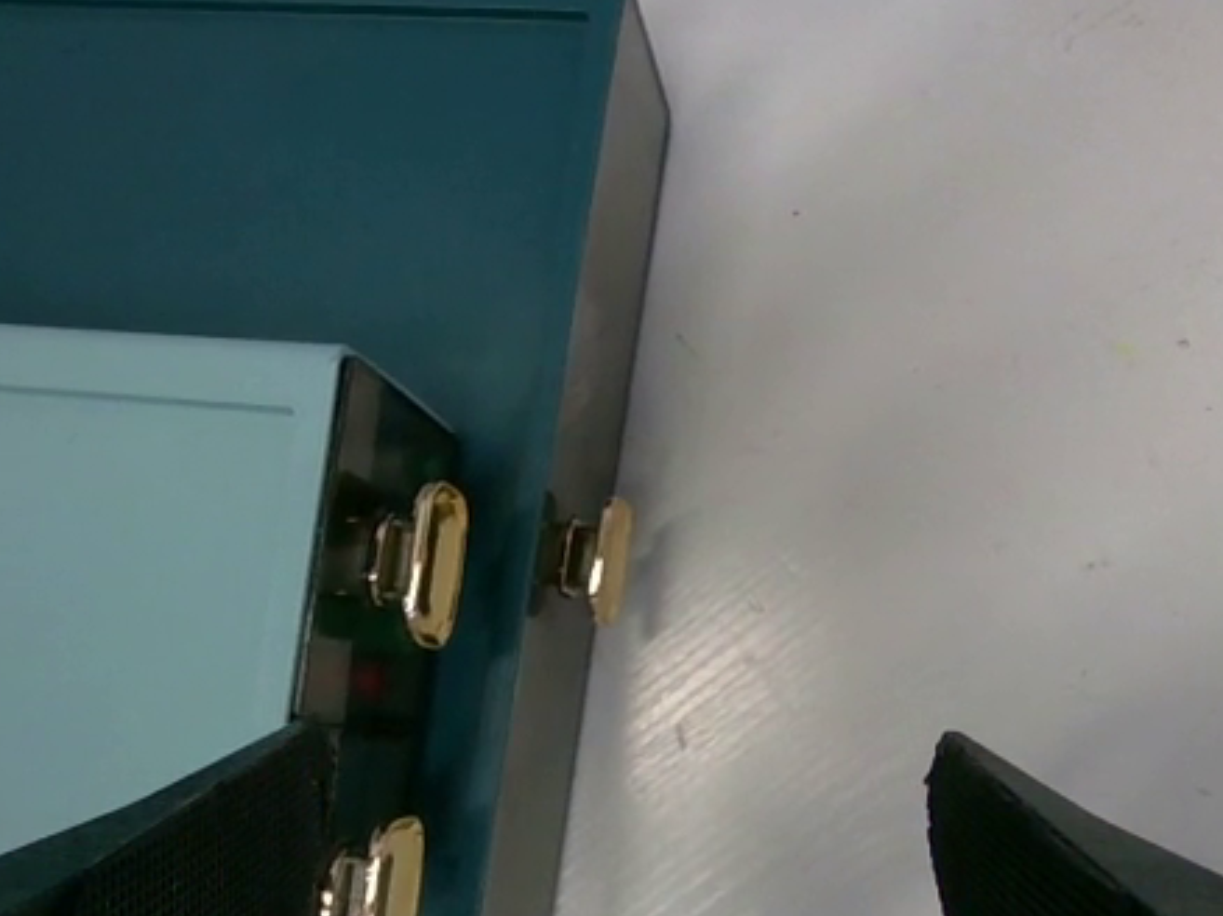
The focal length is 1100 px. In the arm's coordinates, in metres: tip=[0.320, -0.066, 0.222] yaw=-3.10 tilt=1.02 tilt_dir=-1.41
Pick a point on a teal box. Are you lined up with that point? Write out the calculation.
Teal box: pixel (400, 166)
Spot straight below the gripper: (776, 754)
Offset right in the picture: about -0.099 m
Offset up in the picture: about 0.168 m
Picture right, in the arm's axes = (cos(yaw), sin(yaw)) = (cos(-3.10), sin(-3.10)) = (-0.999, -0.042)
Picture up, in the arm's axes = (-sin(yaw), cos(yaw)) = (0.042, -0.999)
Move = offset right * picture right + offset up * picture up = -0.099 * (-0.999, -0.042) + 0.168 * (0.042, -0.999) = (0.106, -0.164) m
New position = tip + move = (0.320, -0.066) + (0.106, -0.164) = (0.426, -0.230) m
Length of the move = sqrt(0.106^2 + (-0.164)^2) = 0.195 m
Lined up (within 0.02 m)? 0.195 >= 0.02, so no
